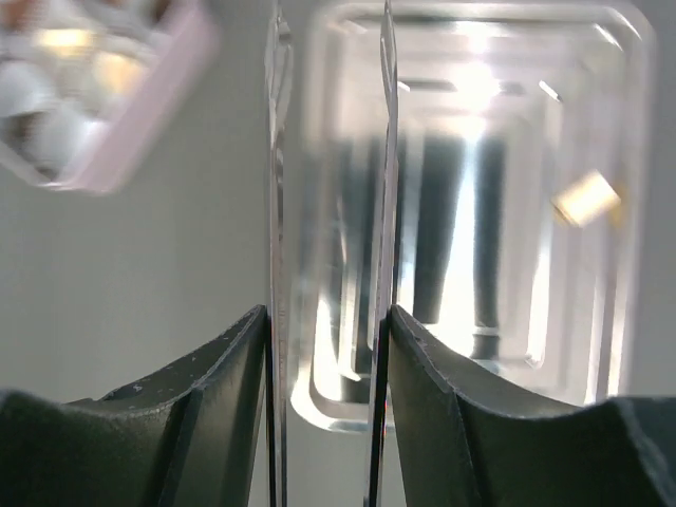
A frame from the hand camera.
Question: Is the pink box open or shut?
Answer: The pink box is open, with its contents showing.

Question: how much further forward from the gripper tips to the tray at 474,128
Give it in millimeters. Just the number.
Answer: 209

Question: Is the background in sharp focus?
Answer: No, the background is blurry, while the gripper in front is sharper.

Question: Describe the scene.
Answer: Two thin metal gripper fingers on black mounts point over a plain grey surface. A clear, shiny plastic tray-like object lies behind them, with a small pale yellowish piece at its right side. Part of an open pink box holding whitish and brownish items shows at the upper left.

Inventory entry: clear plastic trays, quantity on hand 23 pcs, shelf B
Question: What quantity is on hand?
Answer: 23 pcs

